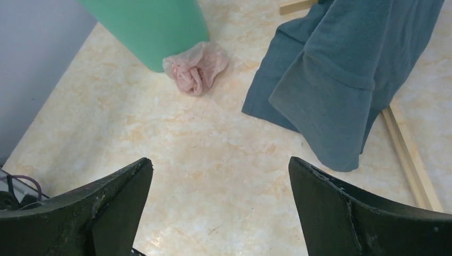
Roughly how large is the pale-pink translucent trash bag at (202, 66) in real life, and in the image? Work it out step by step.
Real span ≈ 13.1 cm
Edge pixels: (175, 80), (227, 55)
Span in the image = √((227 − 175)² + (80 − 55)²) = 58 px
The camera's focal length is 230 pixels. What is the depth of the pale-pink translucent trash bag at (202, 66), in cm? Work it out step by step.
Distance = focal length × real span / span in the image = 230 × 13.1 / 58 = 51.9 cm
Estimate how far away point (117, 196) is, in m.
0.100
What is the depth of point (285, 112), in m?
0.345
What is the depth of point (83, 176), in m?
0.545
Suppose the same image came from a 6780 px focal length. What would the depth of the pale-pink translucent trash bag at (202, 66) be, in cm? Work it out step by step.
Distance = focal length × real span / span in the image = 6780 × 13.1 / 58 = 1531.3 cm
